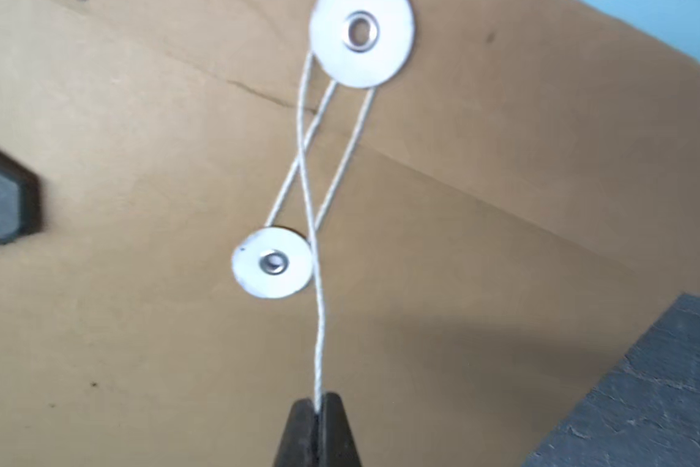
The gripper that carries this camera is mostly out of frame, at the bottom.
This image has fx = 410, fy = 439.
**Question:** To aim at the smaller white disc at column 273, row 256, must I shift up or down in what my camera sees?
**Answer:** up

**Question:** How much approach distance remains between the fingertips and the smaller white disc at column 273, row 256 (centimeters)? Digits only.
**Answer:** 3.5

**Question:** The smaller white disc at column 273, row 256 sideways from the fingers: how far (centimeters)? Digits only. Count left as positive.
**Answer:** 1.3

